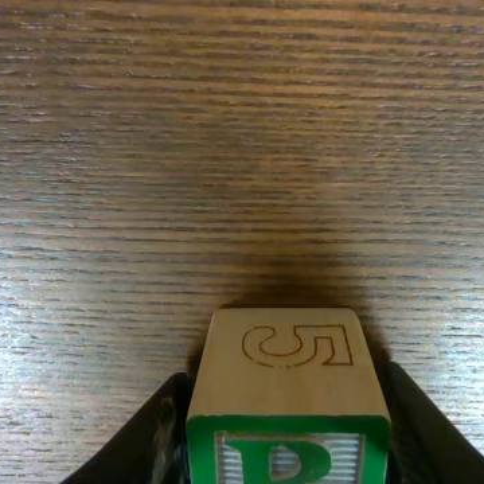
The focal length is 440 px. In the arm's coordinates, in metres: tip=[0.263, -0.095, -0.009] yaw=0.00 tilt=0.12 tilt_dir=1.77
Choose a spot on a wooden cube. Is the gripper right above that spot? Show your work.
Wooden cube: at (287, 363)
Going straight down, the gripper lands at: (268, 397)
Offset right in the picture ≈ 0.003 m
Offset up in the picture ≈ 0.017 m
Picture right, in the arm's axes = (cos(yaw), sin(yaw)) = (cos(0.00), sin(0.00)) = (1.000, 0.000)
Picture up, in the arm's axes = (-sin(yaw), cos(yaw)) = (0.000, 1.000)
Move = offset right × picture right + offset up × picture up = 0.003 × (1.000, 0.000) + 0.017 × (0.000, 1.000) = (0.003, 0.017) m
Target = tip + move = (0.263, -0.095) + (0.003, 0.017) = (0.266, -0.078) m
Distance to move = √(0.003² + 0.017²) = 0.017 m
Lined up (within 0.02 m)? 0.017 < 0.02, so yes
